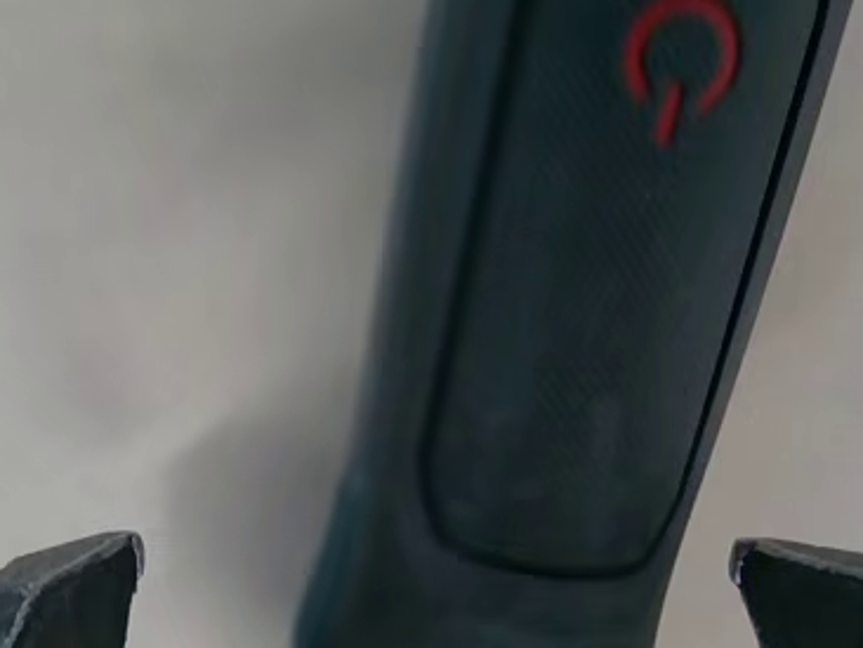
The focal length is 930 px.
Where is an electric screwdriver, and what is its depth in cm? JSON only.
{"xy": [626, 62], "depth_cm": 7.1}
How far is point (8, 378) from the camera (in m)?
0.111
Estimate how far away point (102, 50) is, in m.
0.099
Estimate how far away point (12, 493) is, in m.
0.115
